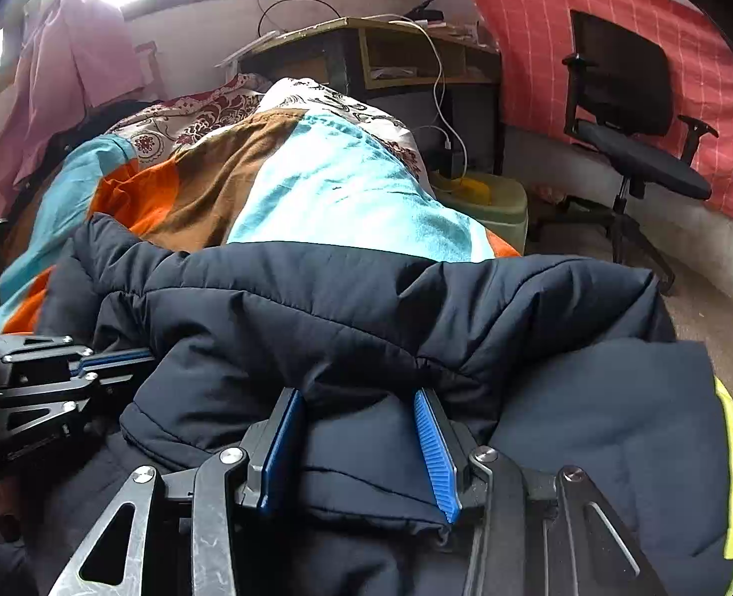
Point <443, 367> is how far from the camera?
about 11 centimetres

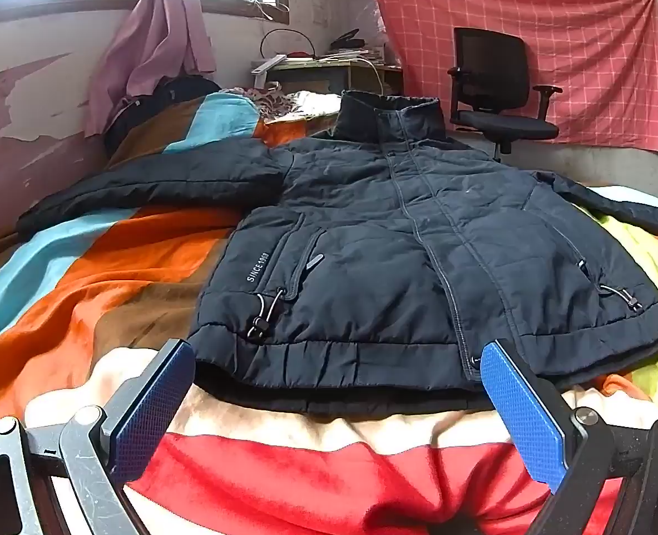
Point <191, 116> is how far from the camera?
about 66 centimetres

